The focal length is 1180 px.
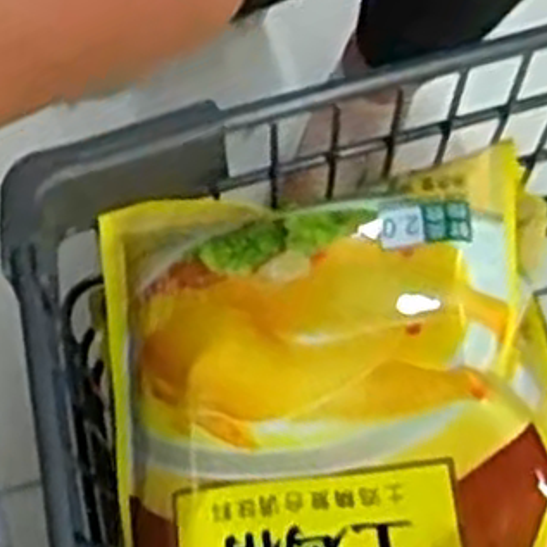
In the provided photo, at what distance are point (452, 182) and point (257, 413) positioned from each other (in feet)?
0.334

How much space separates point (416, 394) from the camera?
1.219 ft

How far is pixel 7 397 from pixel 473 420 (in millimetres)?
710

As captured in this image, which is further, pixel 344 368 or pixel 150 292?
pixel 150 292

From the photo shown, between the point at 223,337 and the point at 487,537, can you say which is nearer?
the point at 487,537

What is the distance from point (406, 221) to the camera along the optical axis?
0.395 m

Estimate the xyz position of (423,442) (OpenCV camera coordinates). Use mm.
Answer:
(47, 53, 373)

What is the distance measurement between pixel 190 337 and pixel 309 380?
0.046m

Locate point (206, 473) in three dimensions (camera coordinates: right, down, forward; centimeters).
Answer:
(-2.2, 6.5, 38.1)

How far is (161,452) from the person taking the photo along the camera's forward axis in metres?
0.390

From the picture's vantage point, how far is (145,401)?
1.320ft

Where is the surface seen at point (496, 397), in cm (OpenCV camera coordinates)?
(6.8, 3.8, 36.6)

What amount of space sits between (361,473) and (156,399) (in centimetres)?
7.5

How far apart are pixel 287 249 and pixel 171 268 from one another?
0.044m

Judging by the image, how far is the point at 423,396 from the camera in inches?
14.60

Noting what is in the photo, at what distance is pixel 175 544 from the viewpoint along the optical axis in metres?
0.376

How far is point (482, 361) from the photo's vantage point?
0.372m

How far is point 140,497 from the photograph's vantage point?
0.395 meters

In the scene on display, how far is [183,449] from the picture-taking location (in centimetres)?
38.7

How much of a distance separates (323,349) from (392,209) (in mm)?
55
